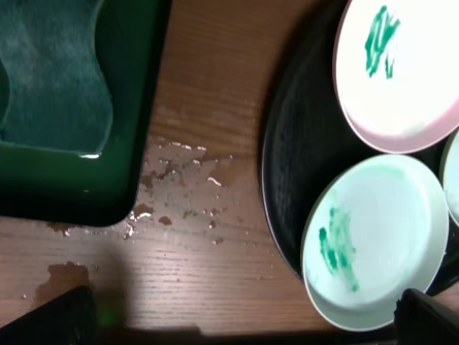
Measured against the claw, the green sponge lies left.
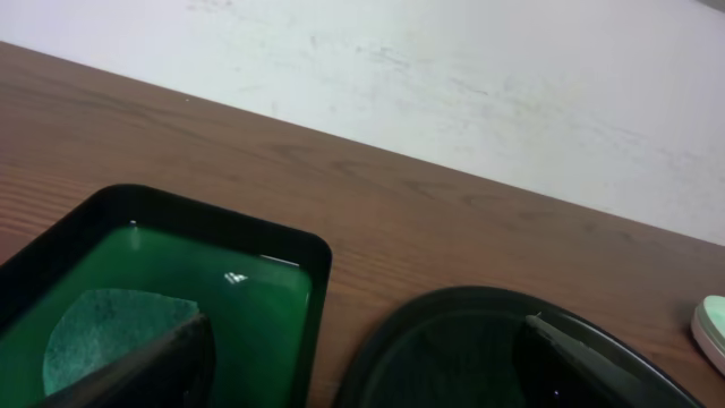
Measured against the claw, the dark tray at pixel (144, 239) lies left.
